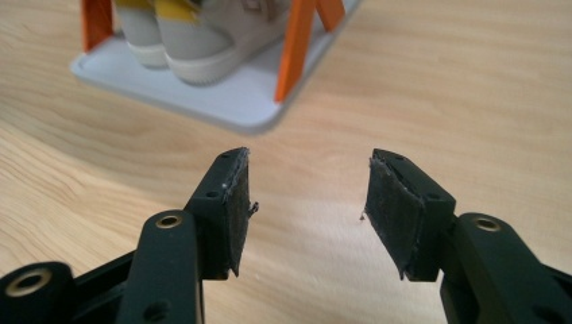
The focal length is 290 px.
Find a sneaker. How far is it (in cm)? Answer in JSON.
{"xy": [215, 31], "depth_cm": 22.8}
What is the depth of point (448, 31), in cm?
28.1
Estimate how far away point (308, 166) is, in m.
0.20
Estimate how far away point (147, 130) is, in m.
0.24
